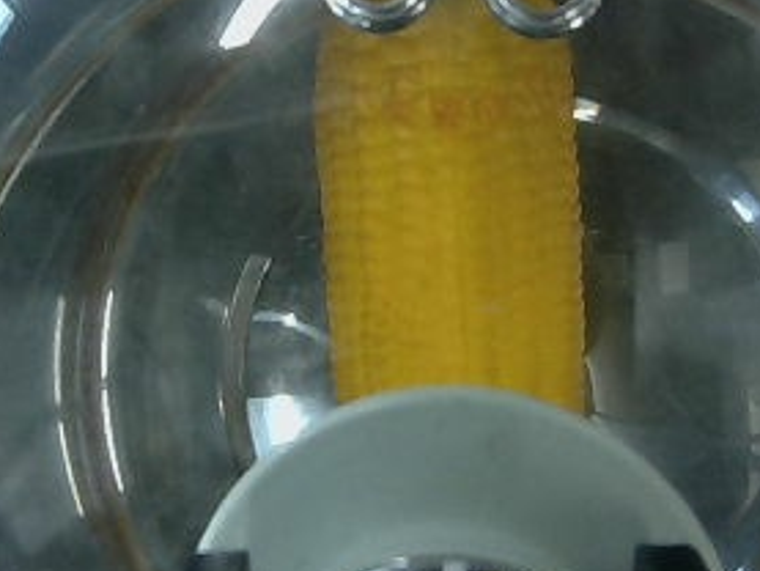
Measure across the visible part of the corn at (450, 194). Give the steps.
Actual size ≈ 4.8 cm
Endpoints: (322, 200), (576, 189)
Size in pixels = √((576 − 322)² + (200 − 189)²) = 254 px
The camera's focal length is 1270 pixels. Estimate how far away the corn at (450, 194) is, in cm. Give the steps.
Distance from the camera = focal length × actual size ÷ size in pixels = 1270 × 4.8 ÷ 254 = 24.0 cm
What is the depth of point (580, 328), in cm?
24.2
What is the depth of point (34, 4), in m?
0.20
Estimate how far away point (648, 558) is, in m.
0.15
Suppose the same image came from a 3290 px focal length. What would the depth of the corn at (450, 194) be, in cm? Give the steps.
Distance from the camera = focal length × actual size ÷ size in pixels = 3290 × 4.8 ÷ 254 = 62.2 cm
